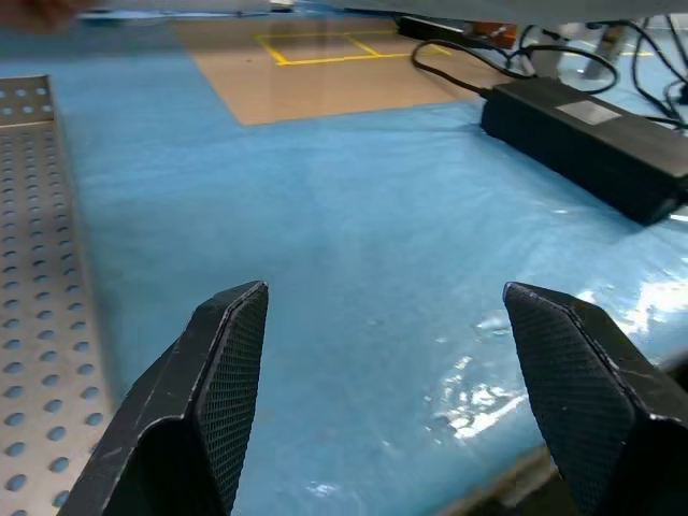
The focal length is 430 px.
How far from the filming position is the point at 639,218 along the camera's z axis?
0.348m

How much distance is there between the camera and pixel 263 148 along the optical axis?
0.365 m

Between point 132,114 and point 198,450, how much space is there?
399 millimetres

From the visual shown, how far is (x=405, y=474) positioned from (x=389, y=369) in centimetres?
5.1

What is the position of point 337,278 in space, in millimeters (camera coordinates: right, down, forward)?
(-1, 11, 257)

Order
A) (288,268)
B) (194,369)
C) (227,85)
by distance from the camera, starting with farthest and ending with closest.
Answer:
1. (227,85)
2. (288,268)
3. (194,369)

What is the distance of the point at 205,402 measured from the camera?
6.2cm

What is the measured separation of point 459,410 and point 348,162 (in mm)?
229

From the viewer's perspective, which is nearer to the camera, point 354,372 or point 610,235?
point 354,372

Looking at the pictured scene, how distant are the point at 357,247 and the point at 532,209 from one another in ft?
0.529

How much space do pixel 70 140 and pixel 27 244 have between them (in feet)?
0.406

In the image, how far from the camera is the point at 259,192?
315 millimetres

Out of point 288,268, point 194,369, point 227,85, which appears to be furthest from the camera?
point 227,85

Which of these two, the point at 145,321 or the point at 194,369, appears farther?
the point at 145,321

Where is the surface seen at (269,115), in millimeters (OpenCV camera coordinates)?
(-69, -144, 416)

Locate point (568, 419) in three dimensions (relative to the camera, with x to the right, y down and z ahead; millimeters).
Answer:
(40, 28, 74)

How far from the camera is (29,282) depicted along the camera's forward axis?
234 mm

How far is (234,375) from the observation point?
0.076 m

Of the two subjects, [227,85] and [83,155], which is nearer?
[83,155]

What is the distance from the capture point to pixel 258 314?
0.315ft

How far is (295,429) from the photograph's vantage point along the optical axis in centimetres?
18.4

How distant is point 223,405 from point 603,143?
0.401 m

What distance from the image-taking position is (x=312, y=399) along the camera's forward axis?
197mm
